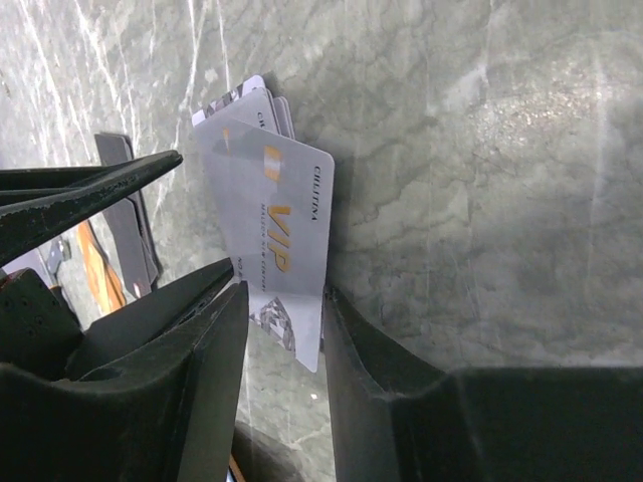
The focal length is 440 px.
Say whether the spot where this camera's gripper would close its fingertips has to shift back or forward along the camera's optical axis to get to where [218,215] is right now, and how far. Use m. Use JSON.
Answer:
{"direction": "forward", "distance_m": 0.035}

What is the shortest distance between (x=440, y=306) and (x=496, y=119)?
0.168ft

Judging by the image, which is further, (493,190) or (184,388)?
(493,190)

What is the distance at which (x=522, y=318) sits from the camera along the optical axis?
0.341 feet

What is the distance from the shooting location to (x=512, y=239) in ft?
0.327

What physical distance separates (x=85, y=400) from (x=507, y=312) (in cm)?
9.4

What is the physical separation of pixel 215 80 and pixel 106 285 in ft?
0.918

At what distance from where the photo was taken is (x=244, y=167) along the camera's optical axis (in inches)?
6.29

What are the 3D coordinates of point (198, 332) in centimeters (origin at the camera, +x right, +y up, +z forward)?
(-2.8, -2.0, 9.6)

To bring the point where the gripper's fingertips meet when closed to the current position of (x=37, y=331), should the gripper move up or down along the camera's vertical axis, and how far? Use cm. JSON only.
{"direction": "down", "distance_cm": 1.9}

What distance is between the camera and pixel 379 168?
0.121 m

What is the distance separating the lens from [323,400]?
0.181 meters

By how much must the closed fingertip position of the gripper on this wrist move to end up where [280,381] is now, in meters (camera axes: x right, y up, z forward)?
(-0.006, -0.047, 0.054)

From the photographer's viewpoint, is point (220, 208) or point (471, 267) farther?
point (220, 208)

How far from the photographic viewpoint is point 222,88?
163mm

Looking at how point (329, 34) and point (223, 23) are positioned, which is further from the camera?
point (223, 23)

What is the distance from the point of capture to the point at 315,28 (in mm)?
121

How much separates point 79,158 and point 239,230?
0.233 m

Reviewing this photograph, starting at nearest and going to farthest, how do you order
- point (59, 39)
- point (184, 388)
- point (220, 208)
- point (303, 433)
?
point (184, 388) → point (220, 208) → point (303, 433) → point (59, 39)

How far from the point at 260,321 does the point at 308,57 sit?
0.109 m

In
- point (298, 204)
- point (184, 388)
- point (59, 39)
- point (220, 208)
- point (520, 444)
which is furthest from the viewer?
point (59, 39)

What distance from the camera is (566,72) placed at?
8.2 centimetres

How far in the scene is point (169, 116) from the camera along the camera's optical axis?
0.202 meters

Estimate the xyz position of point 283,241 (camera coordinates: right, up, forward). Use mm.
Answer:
(-14, 0, 157)

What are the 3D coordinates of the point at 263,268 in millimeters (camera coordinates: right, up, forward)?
(-23, -11, 171)

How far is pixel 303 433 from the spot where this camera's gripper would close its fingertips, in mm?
89

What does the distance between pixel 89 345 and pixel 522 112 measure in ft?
0.578
